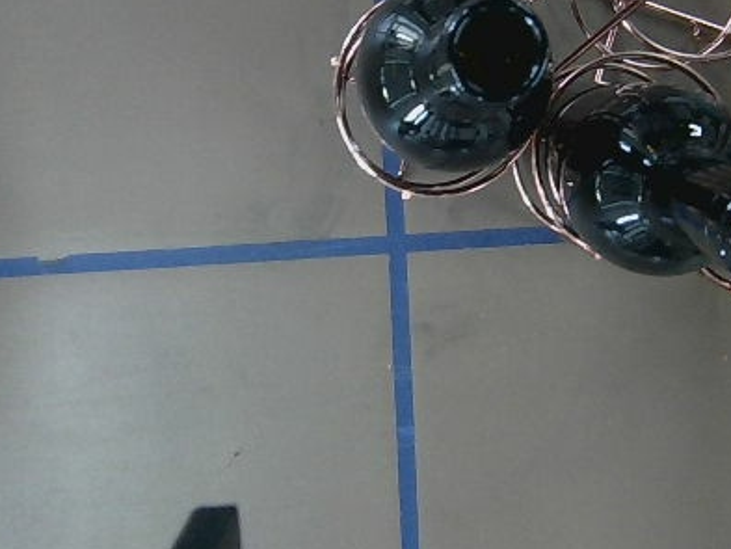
Q1. How far must the end effector travel sideways and vertically to aim directly at the bottle at pixel [452, 71]?
A1. 0.7cm left, 8.3cm up

Q2. how far forward must the claw go to be level with the bottle at pixel [452, 71]
A2. about 6.3cm

